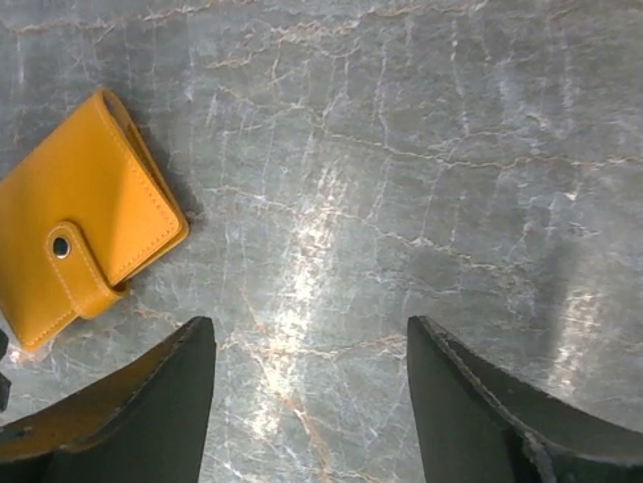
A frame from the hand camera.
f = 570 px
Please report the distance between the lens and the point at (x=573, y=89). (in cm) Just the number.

20.0

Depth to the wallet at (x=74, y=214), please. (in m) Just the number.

0.249

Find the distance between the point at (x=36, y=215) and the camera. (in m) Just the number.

0.256

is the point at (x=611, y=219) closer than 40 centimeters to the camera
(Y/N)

Y.

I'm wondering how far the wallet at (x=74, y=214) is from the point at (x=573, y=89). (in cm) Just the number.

20.5

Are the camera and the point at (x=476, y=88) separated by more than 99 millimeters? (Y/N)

Y.

